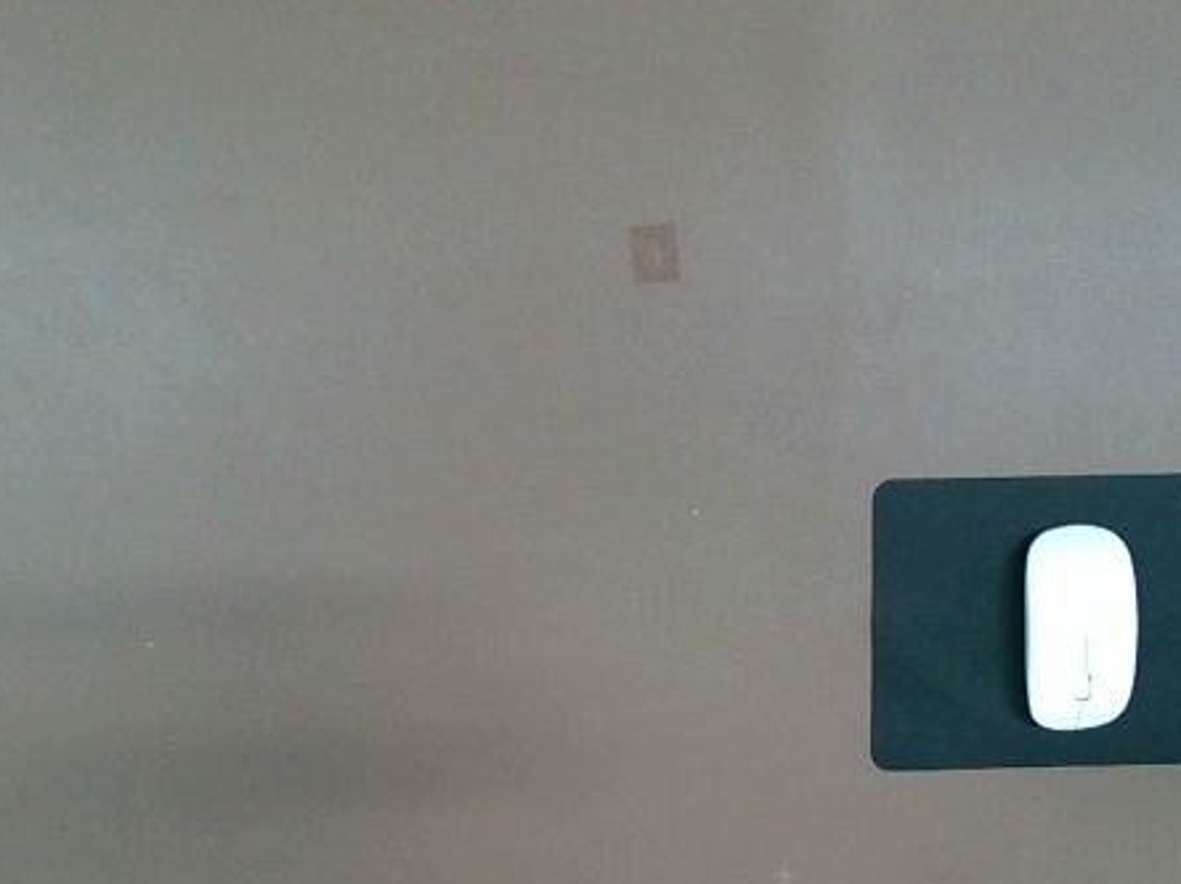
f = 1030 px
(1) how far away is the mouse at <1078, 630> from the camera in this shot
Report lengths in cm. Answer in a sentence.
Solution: Seen from the camera, the mouse at <1078, 630> lies at a depth of 54 cm.
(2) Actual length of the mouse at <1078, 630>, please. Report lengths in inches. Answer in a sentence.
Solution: Measured end to end, the mouse at <1078, 630> is approximately 4 in.
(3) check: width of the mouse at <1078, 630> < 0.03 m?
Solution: No.
